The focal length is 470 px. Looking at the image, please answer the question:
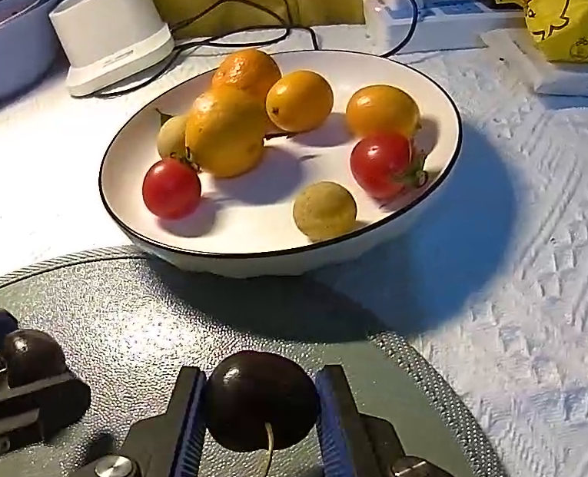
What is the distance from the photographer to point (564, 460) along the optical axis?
120 millimetres

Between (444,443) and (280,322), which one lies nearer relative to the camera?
(444,443)

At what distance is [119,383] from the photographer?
0.16m

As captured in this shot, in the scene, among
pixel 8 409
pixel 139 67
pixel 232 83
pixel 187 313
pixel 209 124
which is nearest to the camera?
pixel 8 409

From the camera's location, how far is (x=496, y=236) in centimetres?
19.1

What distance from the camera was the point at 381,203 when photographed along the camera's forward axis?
8.01 inches

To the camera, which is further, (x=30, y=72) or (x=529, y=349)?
(x=30, y=72)

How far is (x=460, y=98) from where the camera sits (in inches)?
10.79

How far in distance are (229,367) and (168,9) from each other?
1.321ft

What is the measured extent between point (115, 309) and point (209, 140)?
8.6 cm

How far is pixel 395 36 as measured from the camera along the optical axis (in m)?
0.32

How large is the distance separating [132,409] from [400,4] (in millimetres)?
330

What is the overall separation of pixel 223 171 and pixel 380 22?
0.645 feet

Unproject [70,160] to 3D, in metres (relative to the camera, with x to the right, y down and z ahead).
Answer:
(-0.149, -0.054, 0.290)

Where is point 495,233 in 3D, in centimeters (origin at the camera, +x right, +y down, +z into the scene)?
(8.8, -0.3, 19.3)

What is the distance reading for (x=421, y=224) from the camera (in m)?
0.20

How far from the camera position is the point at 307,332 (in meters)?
0.17

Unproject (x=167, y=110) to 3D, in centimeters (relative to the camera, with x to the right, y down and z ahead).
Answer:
(-7.4, -7.6, 26.8)

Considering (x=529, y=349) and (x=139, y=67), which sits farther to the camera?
(x=139, y=67)

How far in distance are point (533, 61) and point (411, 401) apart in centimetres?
23.8

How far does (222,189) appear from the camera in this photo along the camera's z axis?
9.10 inches

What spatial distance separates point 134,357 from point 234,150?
0.335ft

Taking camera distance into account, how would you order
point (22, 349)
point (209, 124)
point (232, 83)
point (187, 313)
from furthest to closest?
point (232, 83)
point (209, 124)
point (187, 313)
point (22, 349)
